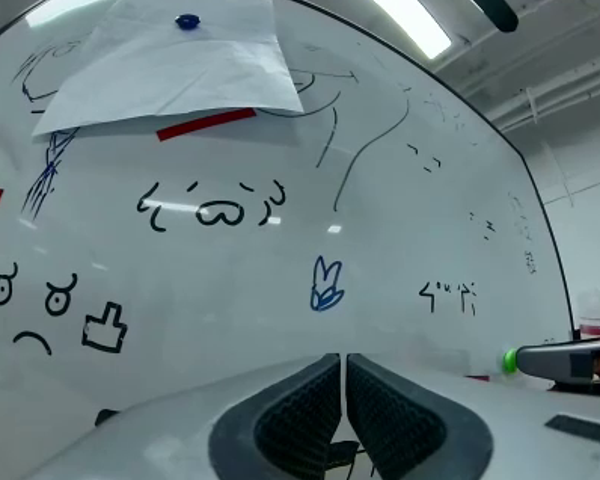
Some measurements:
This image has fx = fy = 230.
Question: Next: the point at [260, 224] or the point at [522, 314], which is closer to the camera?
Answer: the point at [260, 224]

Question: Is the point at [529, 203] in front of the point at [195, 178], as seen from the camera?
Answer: no

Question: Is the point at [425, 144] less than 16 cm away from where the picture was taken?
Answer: no

